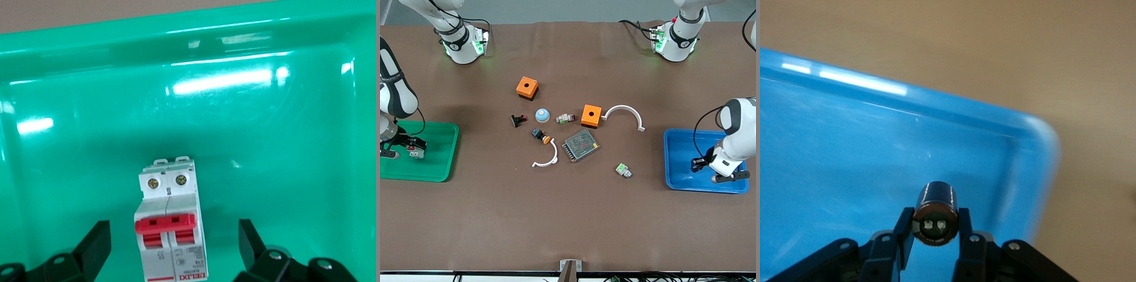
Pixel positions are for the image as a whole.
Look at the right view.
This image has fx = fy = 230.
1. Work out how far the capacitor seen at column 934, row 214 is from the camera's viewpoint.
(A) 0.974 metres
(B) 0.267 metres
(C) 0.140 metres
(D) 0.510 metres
C
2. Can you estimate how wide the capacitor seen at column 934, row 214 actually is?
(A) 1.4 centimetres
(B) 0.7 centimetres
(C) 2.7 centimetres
C
